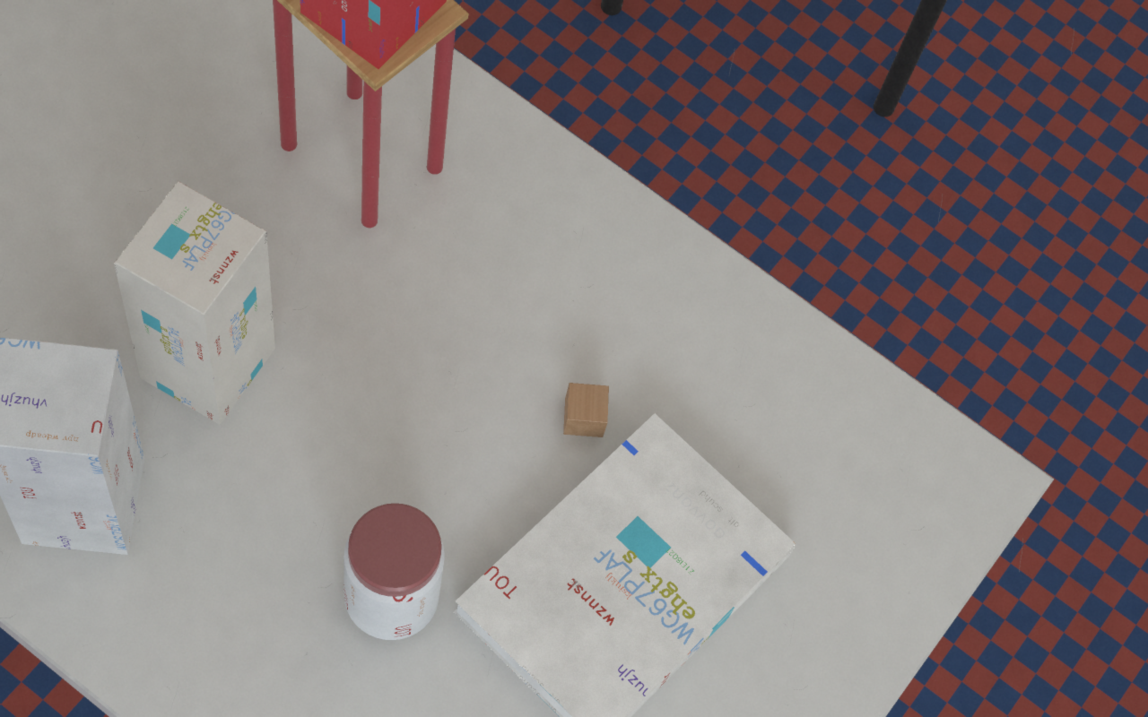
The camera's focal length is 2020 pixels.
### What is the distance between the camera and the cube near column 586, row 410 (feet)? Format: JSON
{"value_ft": 4.8}

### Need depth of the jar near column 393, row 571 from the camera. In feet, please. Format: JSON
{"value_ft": 4.4}

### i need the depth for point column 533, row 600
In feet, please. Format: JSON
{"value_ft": 4.6}

